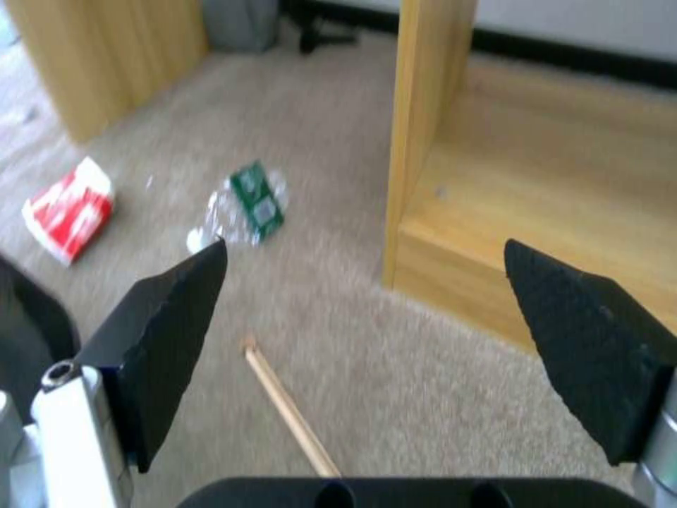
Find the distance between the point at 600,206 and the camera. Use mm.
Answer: 409 mm
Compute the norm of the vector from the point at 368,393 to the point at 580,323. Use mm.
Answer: 322 mm
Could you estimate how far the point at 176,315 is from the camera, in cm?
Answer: 8.8 cm
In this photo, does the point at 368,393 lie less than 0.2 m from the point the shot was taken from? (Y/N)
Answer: N
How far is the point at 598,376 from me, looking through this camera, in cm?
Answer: 8.2 cm
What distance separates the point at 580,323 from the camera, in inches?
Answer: 3.4 in
